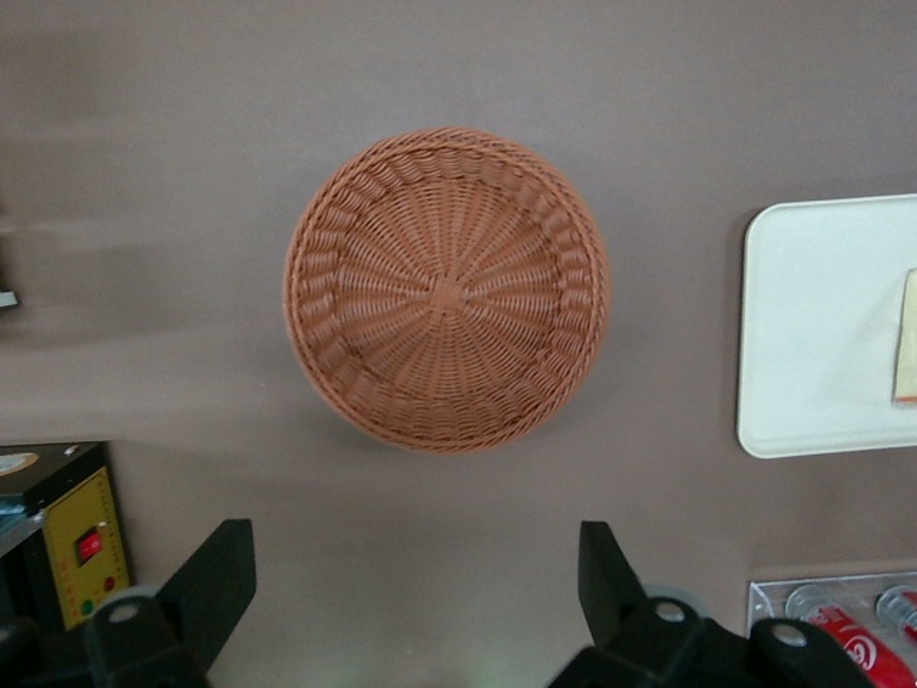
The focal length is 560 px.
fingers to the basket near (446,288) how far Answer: 39.3 cm
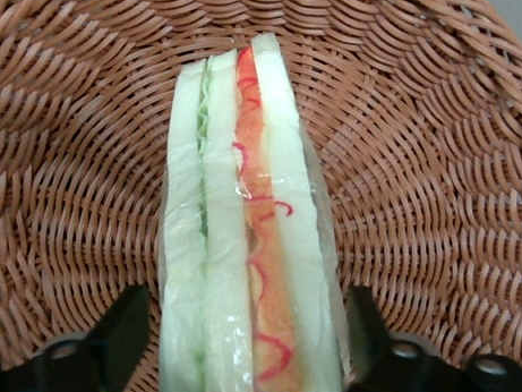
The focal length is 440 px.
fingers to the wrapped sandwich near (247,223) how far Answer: 4.5 cm
